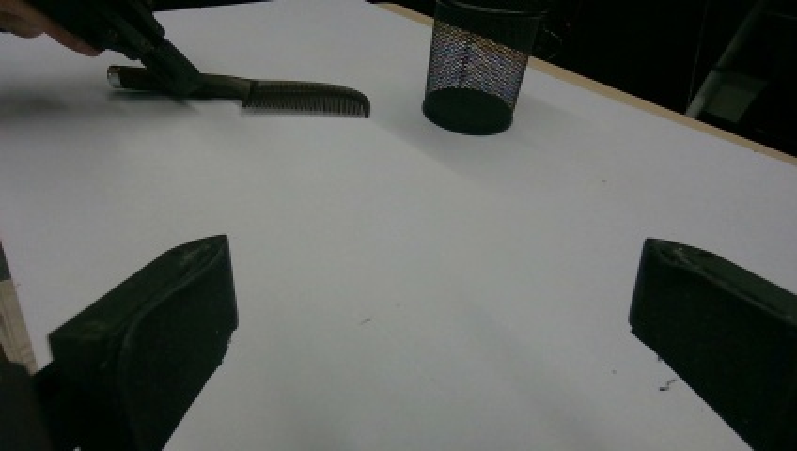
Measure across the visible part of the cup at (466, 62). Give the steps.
True size ≈ 7.4 cm
Edges: (431, 58), (524, 69)
Size in the image = √((524 - 431)² + (69 - 58)²) = 94 px
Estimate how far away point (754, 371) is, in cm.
6.3
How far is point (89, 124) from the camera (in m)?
0.31
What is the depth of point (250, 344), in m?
0.18
